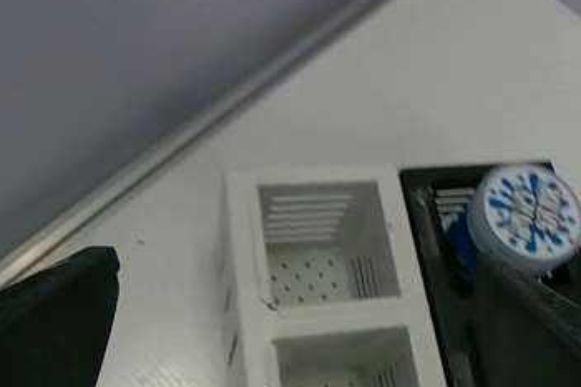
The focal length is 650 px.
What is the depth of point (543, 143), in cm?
60.1
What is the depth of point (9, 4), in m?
0.340
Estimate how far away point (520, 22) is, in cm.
66.8
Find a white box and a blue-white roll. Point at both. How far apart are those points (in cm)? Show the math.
White box: at (337, 381), depth ≈ 44.4 cm
Blue-white roll: at (525, 215), depth ≈ 36.3 cm
Offset in the image plane ≈ 15.4 cm
Depth offset = 44.4 - 36.3 = 8.1 cm
Distance = sqrt(offset in the image plane^2 + depth offset^2) = sqrt(15.4^2 + 8.1^2) = 17.4 cm
